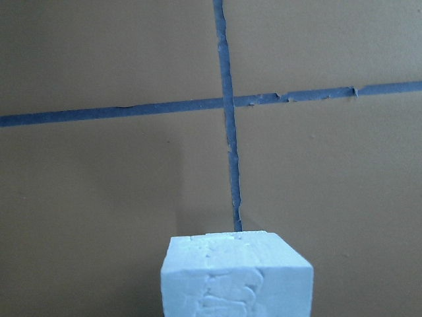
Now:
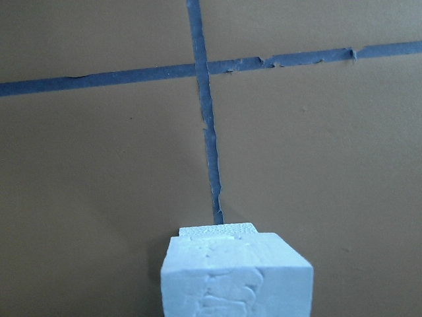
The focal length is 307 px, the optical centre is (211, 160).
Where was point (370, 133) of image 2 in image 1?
[367, 158]
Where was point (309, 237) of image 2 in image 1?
[314, 244]
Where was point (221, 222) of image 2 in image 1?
[240, 229]
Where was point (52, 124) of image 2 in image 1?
[104, 145]
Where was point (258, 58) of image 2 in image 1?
[275, 94]
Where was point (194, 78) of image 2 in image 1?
[222, 109]
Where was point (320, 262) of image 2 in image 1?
[322, 265]
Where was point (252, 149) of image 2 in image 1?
[268, 169]
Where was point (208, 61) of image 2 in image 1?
[234, 95]
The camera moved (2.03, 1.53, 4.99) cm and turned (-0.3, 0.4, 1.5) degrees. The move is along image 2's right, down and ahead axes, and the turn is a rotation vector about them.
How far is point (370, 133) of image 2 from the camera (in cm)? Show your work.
Match in image 1: (367, 158)
Lens distortion: small
Corrected for the turn = (367, 158) rotated by (0.3, -0.4, -1.5) degrees = (364, 152)
Disparity in y = 152 − 133 = 19 px
Pixels from centre = 152 − 160 = -8 px
Depth = (focal length × move down − pixels from centre × move ahead) / disparity = (307 × 1.53 − (-8) × 4.99) / 19 = (469.71 − (-39.92)) / 19 = 509.63 / 19 = 26.8 cm
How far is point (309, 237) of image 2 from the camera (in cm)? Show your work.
Match in image 1: (314, 244)
Lens distortion: small
Corrected for the turn = (314, 244) rotated by (0.3, -0.4, -1.5) degrees = (314, 239)
Disparity in x = 314 − 309 = 5 px, too small to triangulate
Depth ≈ 26.0 cm
